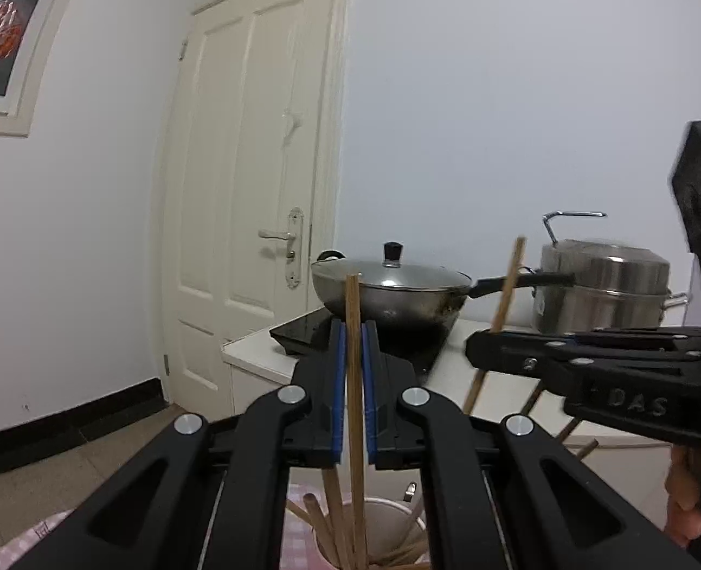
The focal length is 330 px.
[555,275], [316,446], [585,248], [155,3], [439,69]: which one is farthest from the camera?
[155,3]

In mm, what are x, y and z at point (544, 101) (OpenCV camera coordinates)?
(505, -459, 665)

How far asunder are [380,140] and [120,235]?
1.209 metres

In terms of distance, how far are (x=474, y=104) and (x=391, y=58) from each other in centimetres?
28.9

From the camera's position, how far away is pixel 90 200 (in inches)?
42.27

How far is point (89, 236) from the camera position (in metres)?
1.104

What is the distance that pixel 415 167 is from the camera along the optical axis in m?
0.843

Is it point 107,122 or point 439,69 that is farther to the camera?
point 107,122

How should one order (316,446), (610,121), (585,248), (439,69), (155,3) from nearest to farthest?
1. (316,446)
2. (585,248)
3. (610,121)
4. (439,69)
5. (155,3)

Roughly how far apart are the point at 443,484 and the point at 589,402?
5.5cm

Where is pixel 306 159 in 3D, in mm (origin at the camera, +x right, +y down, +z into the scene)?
(-137, -384, 975)

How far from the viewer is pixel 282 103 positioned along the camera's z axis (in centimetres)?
98.4

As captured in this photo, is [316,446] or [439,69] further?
[439,69]

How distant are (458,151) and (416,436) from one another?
850 mm

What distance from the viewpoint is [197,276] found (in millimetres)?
1278

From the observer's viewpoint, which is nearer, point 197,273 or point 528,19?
point 528,19

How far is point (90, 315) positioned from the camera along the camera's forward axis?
45.47 inches

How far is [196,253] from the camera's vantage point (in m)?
1.261

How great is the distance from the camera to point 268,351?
584mm

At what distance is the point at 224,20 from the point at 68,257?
1.224 meters

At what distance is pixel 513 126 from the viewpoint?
2.345ft

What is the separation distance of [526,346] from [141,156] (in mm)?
1657

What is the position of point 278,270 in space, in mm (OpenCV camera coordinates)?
(-235, -46, 1087)
